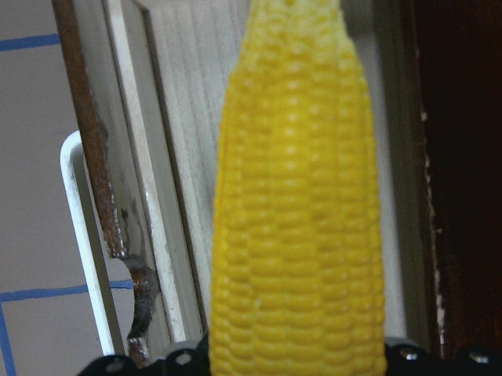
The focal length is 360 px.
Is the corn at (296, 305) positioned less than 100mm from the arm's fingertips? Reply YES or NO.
YES

